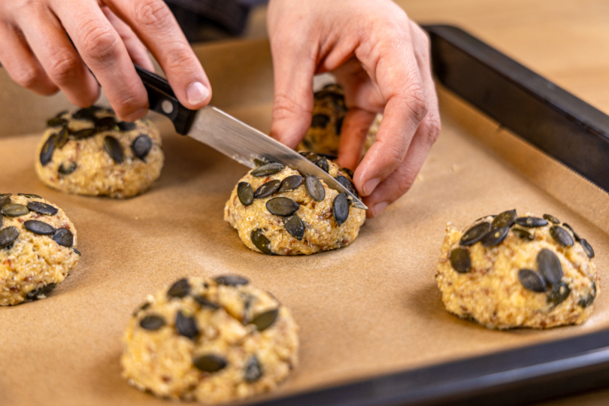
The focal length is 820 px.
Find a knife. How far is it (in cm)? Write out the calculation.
Location: (230, 133)
Edge pixels: (135, 68), (365, 207)
Apparent span = sqrt((365 - 135)^2 + (207 - 68)^2) = 269 px
Actual span: about 13.2 cm
Depth = focal length * actual span / apparent span = 820 * 13.2 / 269 = 40.2 cm
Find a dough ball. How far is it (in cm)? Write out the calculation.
Location: (518, 273)
Edge pixels: (438, 264), (598, 280)
Apparent span = sqrt((598 - 438)^2 + (280 - 264)^2) = 161 px
Actual span: about 6.7 cm
Depth = focal length * actual span / apparent span = 820 * 6.7 / 161 = 34.1 cm
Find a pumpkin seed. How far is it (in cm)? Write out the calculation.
Location: (549, 266)
Edge pixels: (542, 248), (556, 283)
Apparent span = sqrt((556 - 542)^2 + (283 - 248)^2) = 38 px
Actual span: about 1.5 cm
Depth = focal length * actual span / apparent span = 820 * 1.5 / 38 = 32.4 cm
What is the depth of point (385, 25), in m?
0.408
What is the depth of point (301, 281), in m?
0.373
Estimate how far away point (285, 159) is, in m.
0.398
